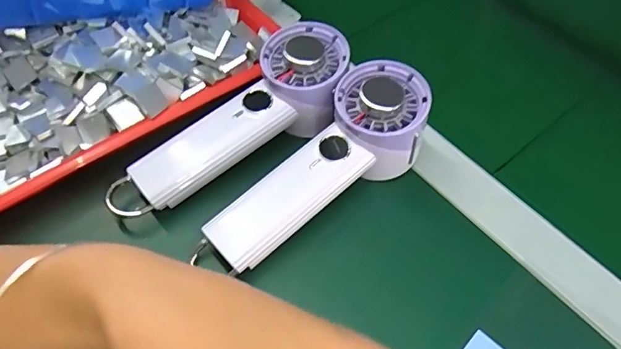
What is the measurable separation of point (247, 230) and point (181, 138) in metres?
0.087

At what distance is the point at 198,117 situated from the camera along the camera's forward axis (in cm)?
34.6

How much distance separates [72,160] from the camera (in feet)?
1.064

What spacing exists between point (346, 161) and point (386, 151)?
30mm

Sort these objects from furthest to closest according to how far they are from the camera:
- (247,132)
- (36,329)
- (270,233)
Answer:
1. (247,132)
2. (270,233)
3. (36,329)

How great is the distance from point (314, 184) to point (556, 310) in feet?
0.577

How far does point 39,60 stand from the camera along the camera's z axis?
359mm

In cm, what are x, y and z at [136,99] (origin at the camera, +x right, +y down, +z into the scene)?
(-12.2, -5.2, 34.0)

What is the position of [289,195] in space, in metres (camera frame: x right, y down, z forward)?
(-0.013, 0.013, 0.311)

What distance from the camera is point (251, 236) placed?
0.300 m

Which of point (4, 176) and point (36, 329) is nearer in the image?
point (36, 329)

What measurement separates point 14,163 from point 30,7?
0.366 feet

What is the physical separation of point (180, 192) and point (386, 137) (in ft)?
0.463

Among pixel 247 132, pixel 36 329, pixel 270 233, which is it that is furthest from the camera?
pixel 247 132

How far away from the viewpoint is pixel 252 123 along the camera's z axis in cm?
33.7

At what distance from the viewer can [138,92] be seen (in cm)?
33.9

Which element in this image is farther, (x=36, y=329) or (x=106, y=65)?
(x=106, y=65)

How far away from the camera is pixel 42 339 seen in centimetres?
16.6

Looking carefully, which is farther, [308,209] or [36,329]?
[308,209]

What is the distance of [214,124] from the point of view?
34.2cm

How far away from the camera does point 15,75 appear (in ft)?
1.186

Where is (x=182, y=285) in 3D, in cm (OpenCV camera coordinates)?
(-3.8, 3.3, 14.4)

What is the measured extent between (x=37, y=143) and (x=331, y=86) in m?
0.205
